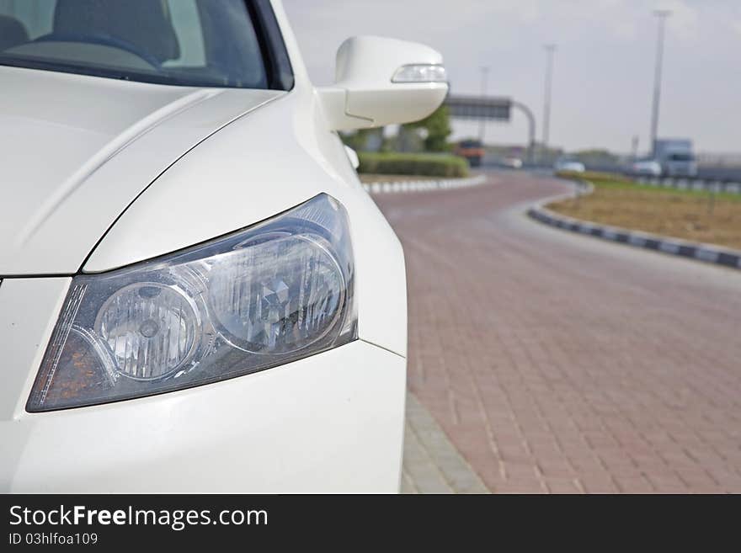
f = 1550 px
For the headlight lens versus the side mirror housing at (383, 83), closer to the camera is the headlight lens.
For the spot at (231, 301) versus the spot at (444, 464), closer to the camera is the spot at (231, 301).
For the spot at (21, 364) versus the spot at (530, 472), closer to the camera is the spot at (21, 364).
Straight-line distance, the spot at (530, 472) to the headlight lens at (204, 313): 198 centimetres.
